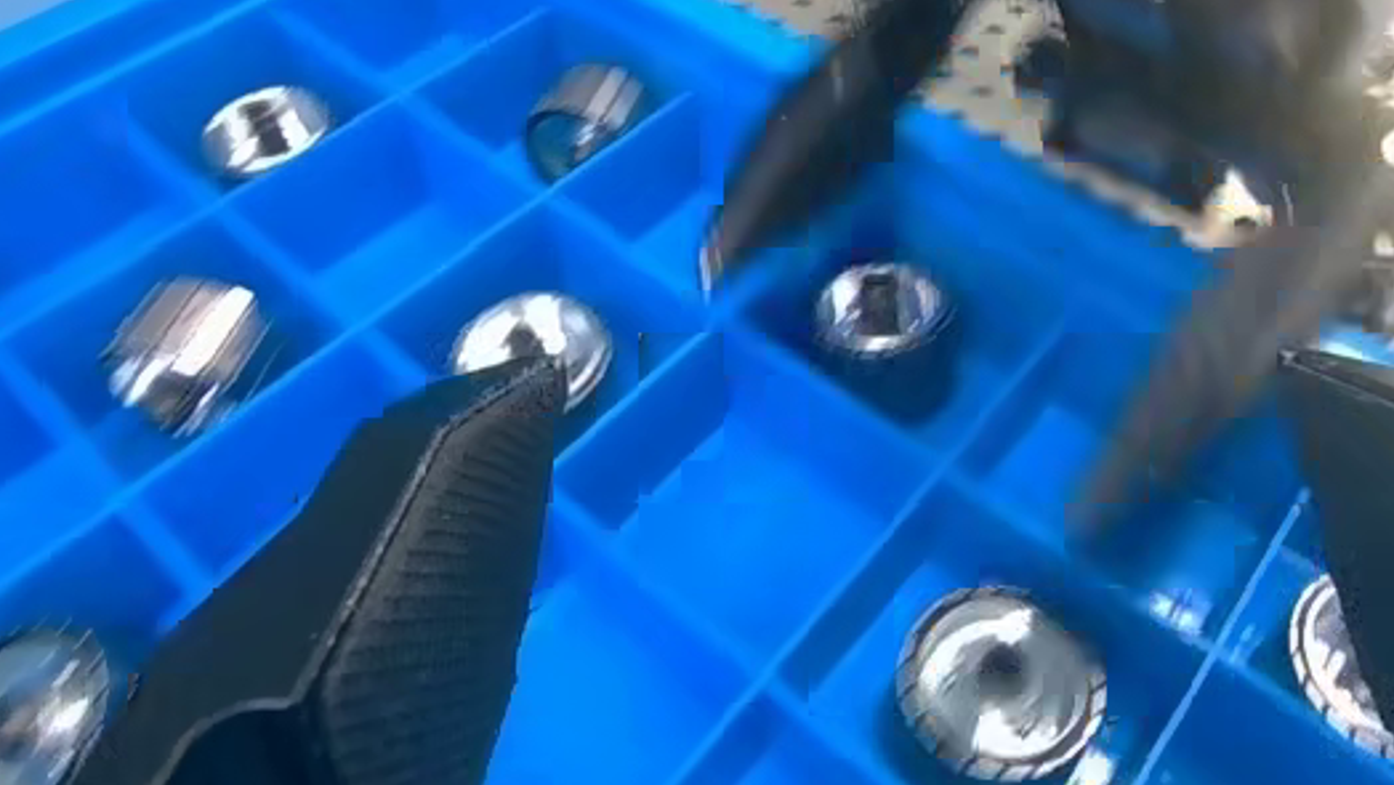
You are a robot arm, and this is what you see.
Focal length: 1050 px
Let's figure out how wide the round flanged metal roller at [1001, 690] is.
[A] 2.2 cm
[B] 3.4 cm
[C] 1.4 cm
B

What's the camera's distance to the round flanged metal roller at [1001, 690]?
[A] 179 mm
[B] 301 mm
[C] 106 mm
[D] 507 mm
A

